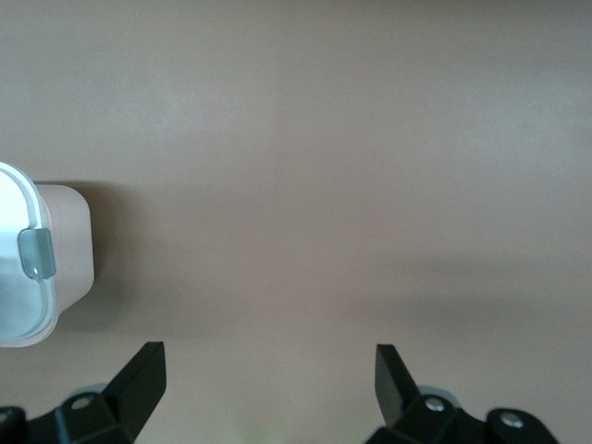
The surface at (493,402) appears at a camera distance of 63.1 cm.
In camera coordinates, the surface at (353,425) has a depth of 64.8 cm.
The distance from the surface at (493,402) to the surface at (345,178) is 48.1 cm.
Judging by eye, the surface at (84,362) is 64.3 cm from the camera.
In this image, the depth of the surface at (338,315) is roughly 61.5 cm.
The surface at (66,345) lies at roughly 63.9 cm from the camera.
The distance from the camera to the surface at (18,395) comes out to 65.6 cm.
